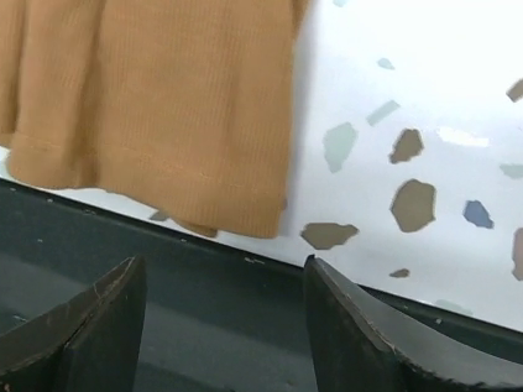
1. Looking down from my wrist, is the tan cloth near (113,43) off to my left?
Yes.
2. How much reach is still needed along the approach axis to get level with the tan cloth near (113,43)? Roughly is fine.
6 centimetres forward.
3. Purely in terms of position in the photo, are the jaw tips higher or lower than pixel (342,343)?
Higher.
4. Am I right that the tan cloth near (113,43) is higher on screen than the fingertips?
Yes.
